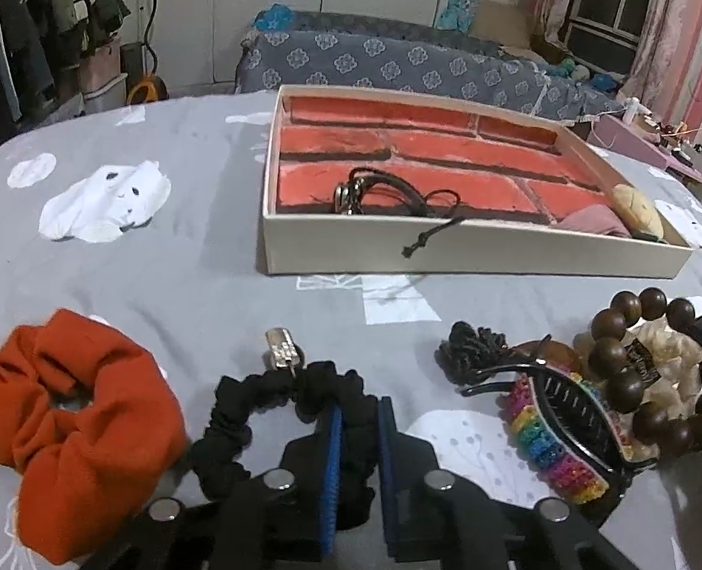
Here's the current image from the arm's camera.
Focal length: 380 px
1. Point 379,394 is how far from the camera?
5.6 inches
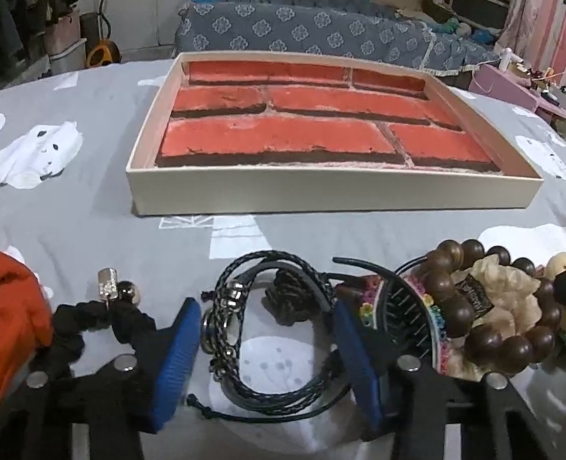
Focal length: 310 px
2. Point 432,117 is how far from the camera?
12.9 inches
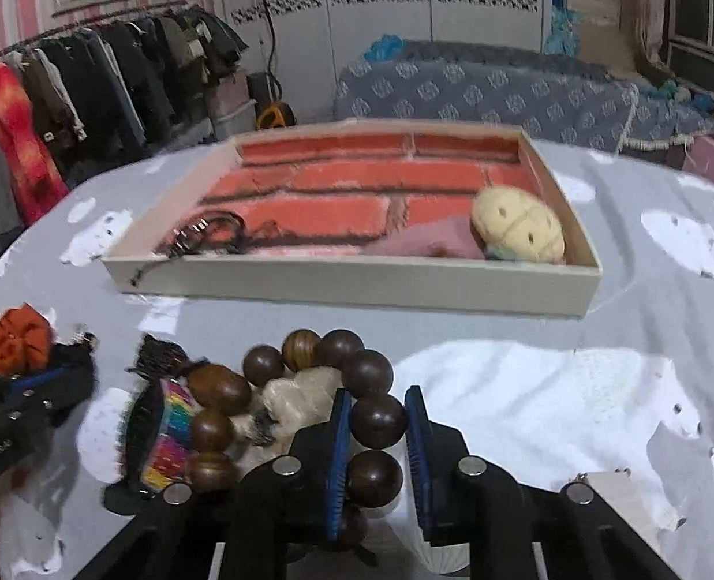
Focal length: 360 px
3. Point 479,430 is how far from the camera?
5.3 inches
